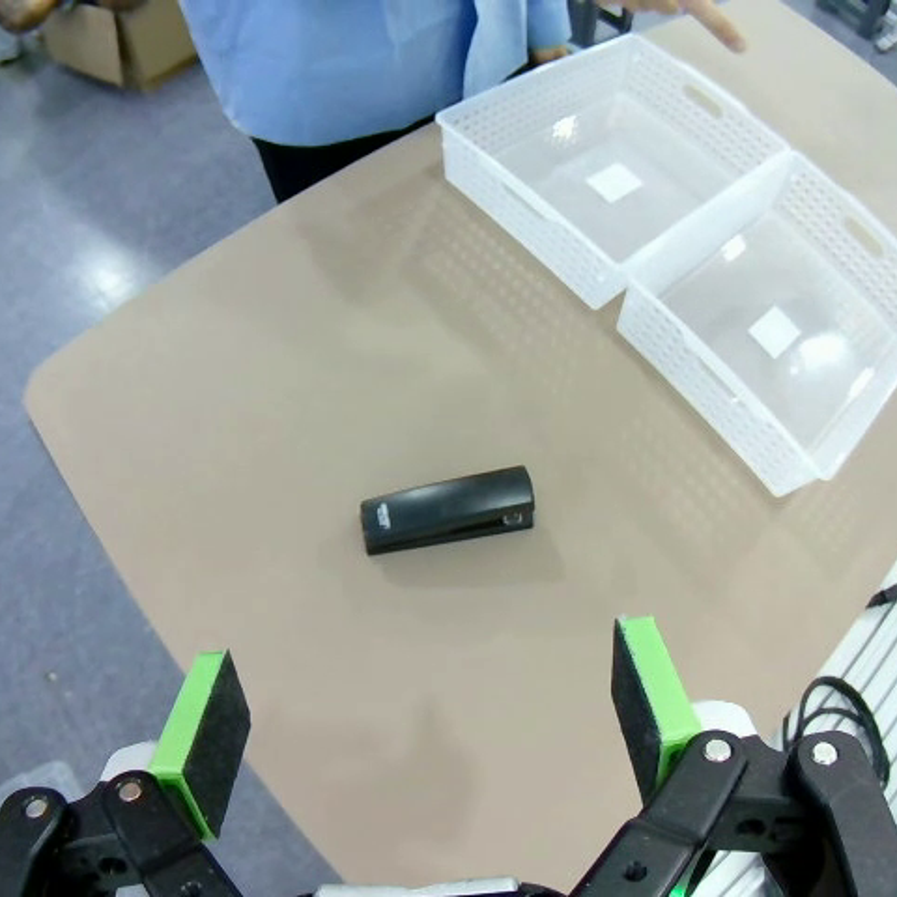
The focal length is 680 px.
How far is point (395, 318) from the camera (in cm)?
54.1
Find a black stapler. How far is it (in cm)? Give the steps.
Pixel: (473, 505)
Edges: (362, 529), (533, 495)
Size in the image = √((533 - 362)² + (529 - 495)²) = 174 px
Physical size ≈ 11.3 cm
Depth = focal length · physical size / size in the image = 680 · 11.3 / 174 = 44.2 cm
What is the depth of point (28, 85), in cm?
214.0
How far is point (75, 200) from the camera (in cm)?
184.6
